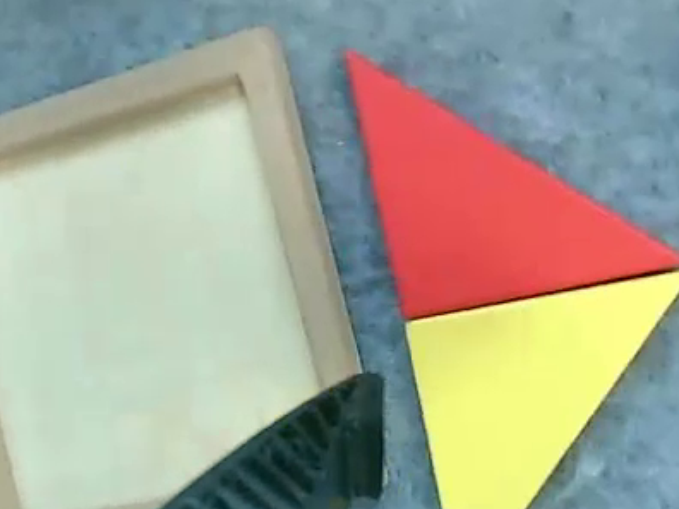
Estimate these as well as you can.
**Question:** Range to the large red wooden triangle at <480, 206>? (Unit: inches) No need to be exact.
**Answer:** I'd say 7 inches.

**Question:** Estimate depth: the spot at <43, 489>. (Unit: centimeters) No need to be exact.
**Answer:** About 23 centimeters.

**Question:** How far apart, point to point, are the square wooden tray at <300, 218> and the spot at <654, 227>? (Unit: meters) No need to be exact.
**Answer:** Estimated: 0.09 meters.

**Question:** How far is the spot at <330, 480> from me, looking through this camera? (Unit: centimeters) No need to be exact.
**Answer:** 10 centimeters, roughly.

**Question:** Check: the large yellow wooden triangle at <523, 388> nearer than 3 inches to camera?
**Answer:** no

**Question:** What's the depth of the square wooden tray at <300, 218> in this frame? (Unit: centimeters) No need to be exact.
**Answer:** About 20 centimeters.

